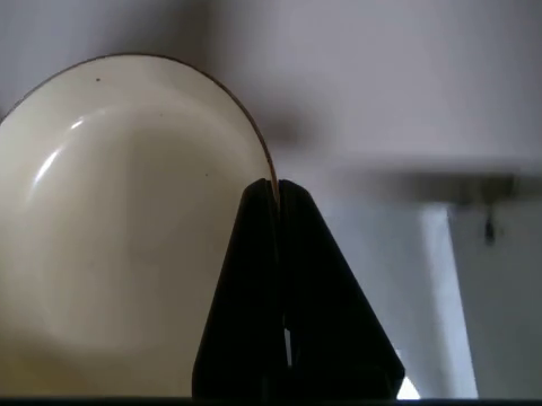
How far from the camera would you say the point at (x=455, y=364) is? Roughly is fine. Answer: Around 54 cm.
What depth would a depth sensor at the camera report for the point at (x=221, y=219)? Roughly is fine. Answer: Looks like 17 cm.
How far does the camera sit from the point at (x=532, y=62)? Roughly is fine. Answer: Its depth is about 21 cm.
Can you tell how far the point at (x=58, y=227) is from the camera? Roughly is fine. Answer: Roughly 18 cm.
